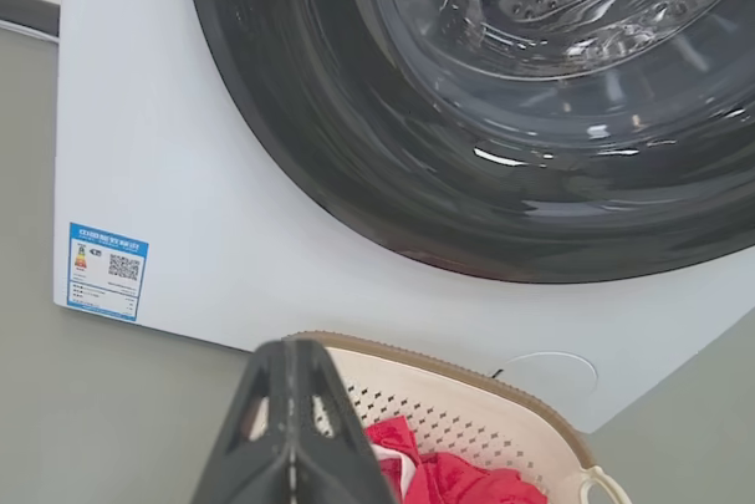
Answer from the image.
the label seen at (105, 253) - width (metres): 0.072
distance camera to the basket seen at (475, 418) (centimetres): 56.8
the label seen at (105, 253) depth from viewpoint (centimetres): 57.0
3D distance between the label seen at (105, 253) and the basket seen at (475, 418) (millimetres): 375
